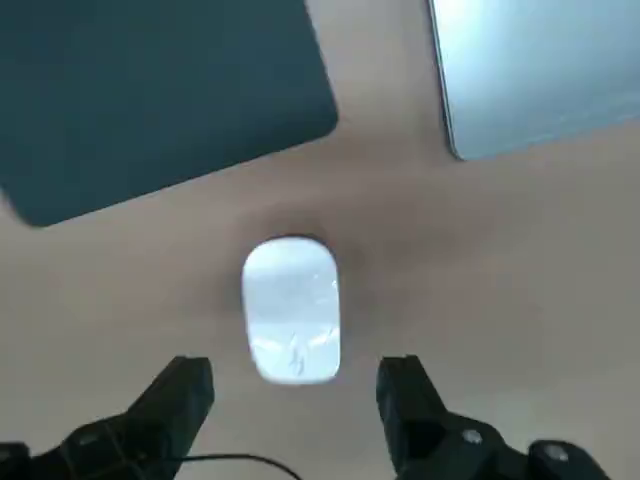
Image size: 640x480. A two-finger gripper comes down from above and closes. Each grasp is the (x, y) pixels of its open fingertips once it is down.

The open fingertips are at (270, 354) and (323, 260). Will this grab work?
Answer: No

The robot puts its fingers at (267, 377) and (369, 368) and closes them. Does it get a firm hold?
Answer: No

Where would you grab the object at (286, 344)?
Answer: [[232, 306], [356, 305]]

